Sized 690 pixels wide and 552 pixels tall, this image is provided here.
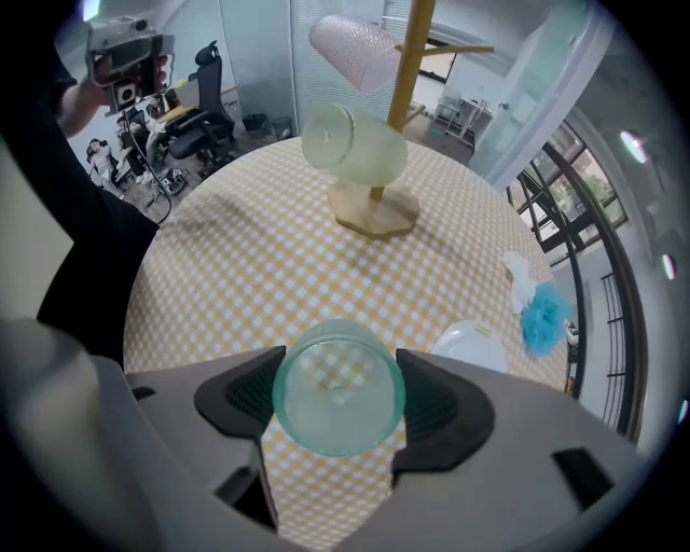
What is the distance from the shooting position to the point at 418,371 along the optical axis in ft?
0.21

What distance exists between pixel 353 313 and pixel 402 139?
0.706 ft

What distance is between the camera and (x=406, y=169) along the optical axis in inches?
12.64

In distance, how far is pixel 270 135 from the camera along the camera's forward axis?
1.69 m

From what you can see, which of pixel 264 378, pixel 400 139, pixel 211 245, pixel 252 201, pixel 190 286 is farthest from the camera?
pixel 252 201

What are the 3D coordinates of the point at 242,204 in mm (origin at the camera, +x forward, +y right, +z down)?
(254, -179, -120)

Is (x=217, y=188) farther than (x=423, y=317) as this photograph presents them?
Yes

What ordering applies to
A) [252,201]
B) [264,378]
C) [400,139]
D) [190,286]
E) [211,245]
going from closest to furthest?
[264,378]
[400,139]
[190,286]
[211,245]
[252,201]

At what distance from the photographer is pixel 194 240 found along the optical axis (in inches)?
8.74

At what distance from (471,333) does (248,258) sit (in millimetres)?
336

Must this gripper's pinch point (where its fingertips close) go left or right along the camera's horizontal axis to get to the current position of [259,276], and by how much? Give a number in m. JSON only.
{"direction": "left", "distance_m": 0.105}

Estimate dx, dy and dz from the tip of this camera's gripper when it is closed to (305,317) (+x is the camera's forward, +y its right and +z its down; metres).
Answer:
(0.085, -0.037, 0.004)

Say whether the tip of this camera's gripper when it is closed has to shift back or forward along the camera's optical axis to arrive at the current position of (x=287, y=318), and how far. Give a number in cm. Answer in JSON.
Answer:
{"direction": "forward", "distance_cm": 8.3}

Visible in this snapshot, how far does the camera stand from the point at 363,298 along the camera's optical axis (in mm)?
205

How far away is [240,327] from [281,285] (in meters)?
0.08

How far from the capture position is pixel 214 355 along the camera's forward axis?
0.16 meters

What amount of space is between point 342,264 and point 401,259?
88mm

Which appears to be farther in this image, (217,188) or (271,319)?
(217,188)

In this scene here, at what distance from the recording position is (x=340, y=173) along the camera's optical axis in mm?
130

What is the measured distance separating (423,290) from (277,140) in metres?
2.34

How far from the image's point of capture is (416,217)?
26.3cm

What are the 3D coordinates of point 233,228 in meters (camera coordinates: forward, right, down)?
(0.234, -0.178, -0.071)

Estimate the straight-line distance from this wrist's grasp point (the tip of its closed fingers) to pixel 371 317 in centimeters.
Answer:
9.9

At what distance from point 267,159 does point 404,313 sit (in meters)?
0.41

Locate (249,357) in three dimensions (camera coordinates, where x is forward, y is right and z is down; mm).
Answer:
(68, -45, 42)

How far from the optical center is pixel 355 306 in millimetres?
200

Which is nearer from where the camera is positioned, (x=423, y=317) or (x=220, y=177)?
(x=423, y=317)
